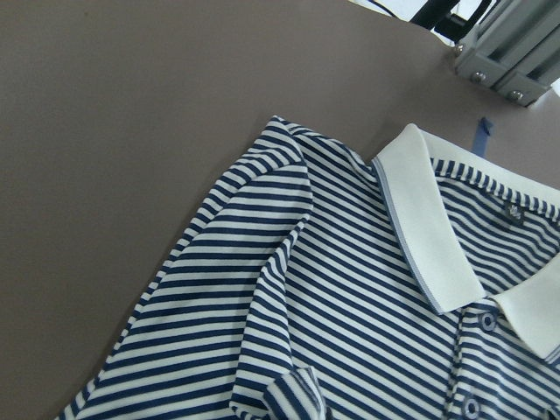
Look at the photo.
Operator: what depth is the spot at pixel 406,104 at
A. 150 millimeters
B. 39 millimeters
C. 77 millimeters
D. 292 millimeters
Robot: D.
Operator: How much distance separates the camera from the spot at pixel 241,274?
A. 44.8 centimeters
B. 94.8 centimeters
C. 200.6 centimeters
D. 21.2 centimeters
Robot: D.
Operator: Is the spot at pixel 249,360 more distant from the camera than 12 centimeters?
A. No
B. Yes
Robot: B.
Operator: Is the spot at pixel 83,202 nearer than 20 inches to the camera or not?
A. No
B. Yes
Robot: B.
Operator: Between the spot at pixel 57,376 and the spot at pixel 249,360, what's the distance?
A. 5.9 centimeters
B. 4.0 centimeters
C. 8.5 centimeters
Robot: C.
